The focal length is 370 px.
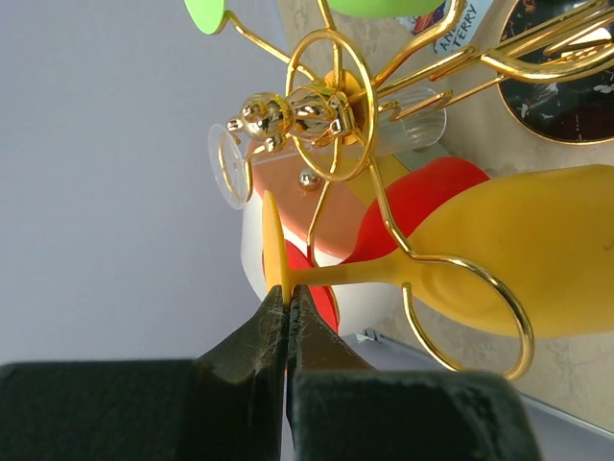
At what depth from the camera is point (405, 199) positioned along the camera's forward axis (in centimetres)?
26.7

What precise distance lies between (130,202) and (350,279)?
51.9 cm

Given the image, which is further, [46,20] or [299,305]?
[46,20]

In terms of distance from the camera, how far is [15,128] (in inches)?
19.75

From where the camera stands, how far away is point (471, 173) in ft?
0.916

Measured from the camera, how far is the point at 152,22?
573mm

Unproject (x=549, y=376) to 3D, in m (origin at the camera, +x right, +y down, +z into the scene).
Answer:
(0.292, 0.176, 0.453)

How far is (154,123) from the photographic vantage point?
58.6cm

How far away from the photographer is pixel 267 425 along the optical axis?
0.211ft

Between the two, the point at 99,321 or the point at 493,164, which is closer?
the point at 493,164

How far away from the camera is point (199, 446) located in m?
0.038

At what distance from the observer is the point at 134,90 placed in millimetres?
569

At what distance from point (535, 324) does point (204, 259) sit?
562mm

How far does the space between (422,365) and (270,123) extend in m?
0.616

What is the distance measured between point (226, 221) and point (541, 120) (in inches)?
19.11

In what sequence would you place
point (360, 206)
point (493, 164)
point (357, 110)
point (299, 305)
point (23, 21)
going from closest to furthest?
point (299, 305) → point (357, 110) → point (360, 206) → point (493, 164) → point (23, 21)

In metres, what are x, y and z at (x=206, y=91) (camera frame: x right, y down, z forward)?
(-0.176, -0.238, 0.623)
